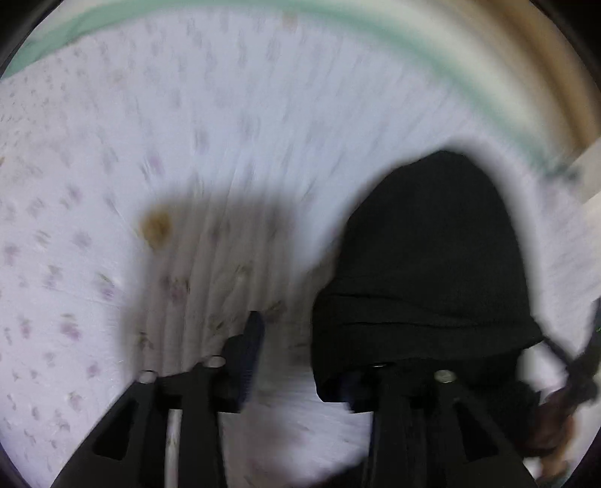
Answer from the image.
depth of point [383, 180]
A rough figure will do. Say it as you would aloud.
eighteen centimetres

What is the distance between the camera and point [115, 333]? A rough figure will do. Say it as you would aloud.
ten centimetres

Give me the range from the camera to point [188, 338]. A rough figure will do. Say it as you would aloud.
eleven centimetres

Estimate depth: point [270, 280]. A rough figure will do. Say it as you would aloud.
fourteen centimetres

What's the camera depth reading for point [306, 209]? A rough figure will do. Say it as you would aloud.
sixteen centimetres

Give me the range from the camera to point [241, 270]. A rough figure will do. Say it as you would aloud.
thirteen centimetres

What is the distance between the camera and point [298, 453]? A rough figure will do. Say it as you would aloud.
twelve centimetres

